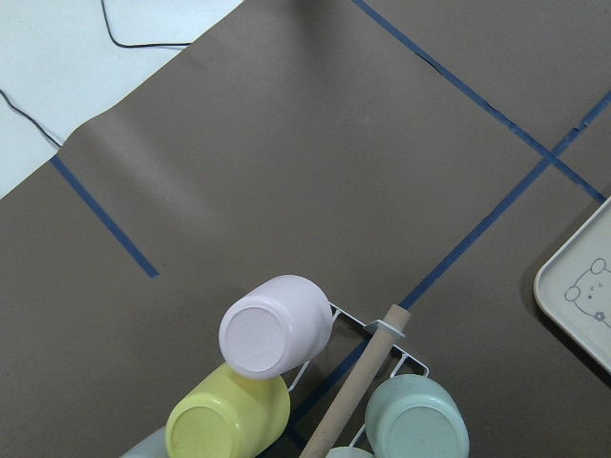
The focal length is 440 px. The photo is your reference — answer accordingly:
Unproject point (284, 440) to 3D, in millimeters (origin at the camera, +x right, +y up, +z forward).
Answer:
(-20, -203, 431)

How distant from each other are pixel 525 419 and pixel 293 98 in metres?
0.41

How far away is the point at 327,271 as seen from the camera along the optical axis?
1.533ft

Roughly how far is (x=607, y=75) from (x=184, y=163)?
1.624 feet

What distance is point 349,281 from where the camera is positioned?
1.521 ft

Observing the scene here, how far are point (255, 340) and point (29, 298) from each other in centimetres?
31.4

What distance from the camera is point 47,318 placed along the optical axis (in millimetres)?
468

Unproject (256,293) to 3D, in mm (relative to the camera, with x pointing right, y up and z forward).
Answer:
(-35, -44, 317)

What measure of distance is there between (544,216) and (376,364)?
30.2cm

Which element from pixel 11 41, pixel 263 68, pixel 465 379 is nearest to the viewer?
pixel 465 379

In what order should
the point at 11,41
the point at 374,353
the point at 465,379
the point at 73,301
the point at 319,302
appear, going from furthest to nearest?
the point at 11,41 → the point at 73,301 → the point at 465,379 → the point at 319,302 → the point at 374,353

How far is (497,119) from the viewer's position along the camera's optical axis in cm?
50.0

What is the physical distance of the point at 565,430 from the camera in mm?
421

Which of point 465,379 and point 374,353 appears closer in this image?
point 374,353

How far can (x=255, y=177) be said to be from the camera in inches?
19.49

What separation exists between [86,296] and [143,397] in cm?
12.3

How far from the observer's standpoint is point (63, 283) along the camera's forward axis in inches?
18.75

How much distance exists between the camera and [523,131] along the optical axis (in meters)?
0.49

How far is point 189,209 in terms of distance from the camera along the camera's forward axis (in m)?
0.49

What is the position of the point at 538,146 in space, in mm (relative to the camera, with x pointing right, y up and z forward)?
(257, 94, 490)

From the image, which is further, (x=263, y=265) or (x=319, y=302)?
(x=263, y=265)

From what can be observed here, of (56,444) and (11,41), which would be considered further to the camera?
(11,41)

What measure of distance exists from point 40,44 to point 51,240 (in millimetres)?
371
